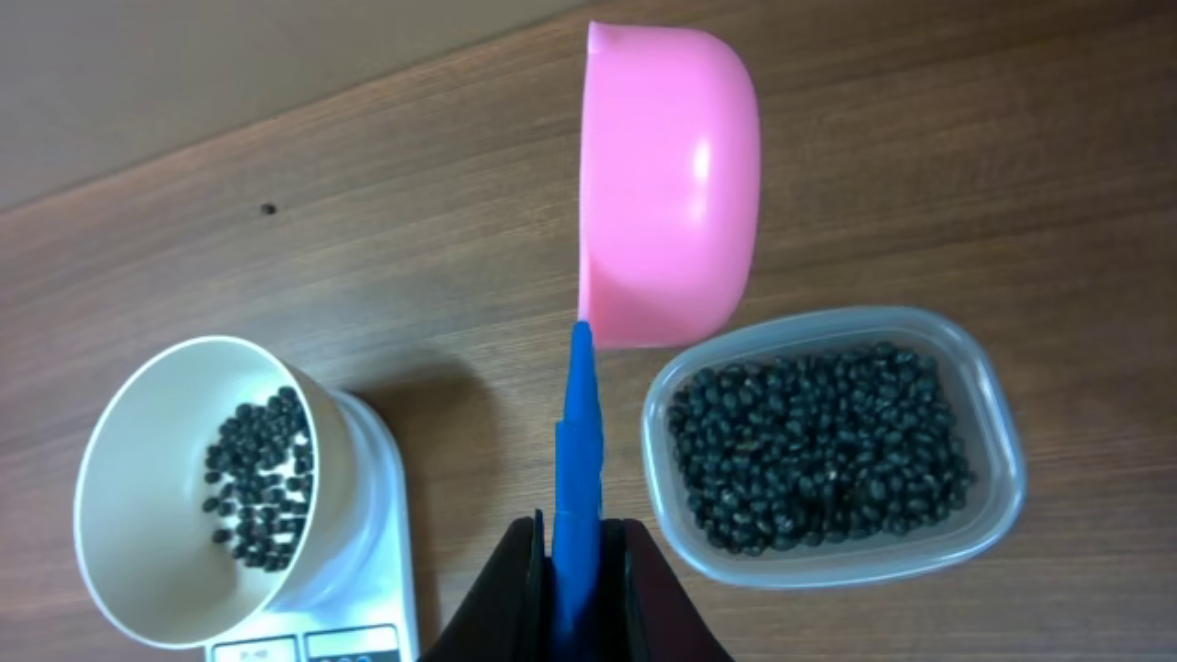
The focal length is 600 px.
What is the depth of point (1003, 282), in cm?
33.4
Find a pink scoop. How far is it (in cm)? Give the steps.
Pixel: (672, 122)
Edge pixels: (582, 184), (758, 190)
Span in the image = √((758 − 582)² + (190 − 184)²) = 176 px
Actual span ≈ 3.3 cm
Depth = focal length × actual span / span in the image = 600 × 3.3 / 176 = 11.2 cm
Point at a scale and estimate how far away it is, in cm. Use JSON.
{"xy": [344, 622], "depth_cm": 37.1}
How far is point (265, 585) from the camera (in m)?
0.365
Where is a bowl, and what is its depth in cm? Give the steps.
Pixel: (885, 558)
Edge pixels: (648, 480), (1011, 419)
Span in the image = √((1011 − 648)² + (480 − 419)²) = 368 px
Actual span ≈ 16.1 cm
Depth = focal length × actual span / span in the image = 600 × 16.1 / 368 = 26.2 cm
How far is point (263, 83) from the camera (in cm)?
48.2
